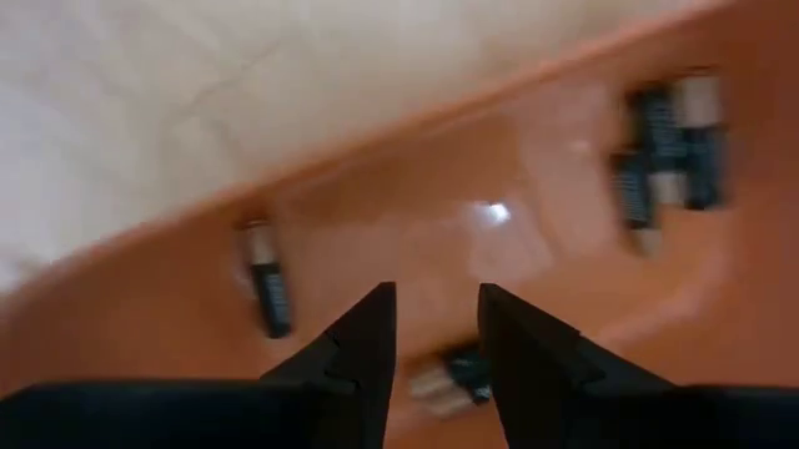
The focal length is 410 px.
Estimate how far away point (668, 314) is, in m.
0.174
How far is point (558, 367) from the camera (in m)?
0.064
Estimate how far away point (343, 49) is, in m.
0.125
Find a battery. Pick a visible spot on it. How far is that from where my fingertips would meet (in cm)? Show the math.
Where the fingertips would meet: pixel (441, 296), depth ≈ 10.9 cm
Battery: pixel (256, 231), depth ≈ 13.9 cm
Ahead = object depth - fingertip depth = 13.9 - 10.9 = 3.0 cm
Right of the fingertips ≈ -6.0 cm
Down from the fingertips ≈ -1.7 cm
Straight-line distance = √(ahead² + right² + down²) = √(3.0² + (-6.0)² + (-1.7)²) = 6.9 cm
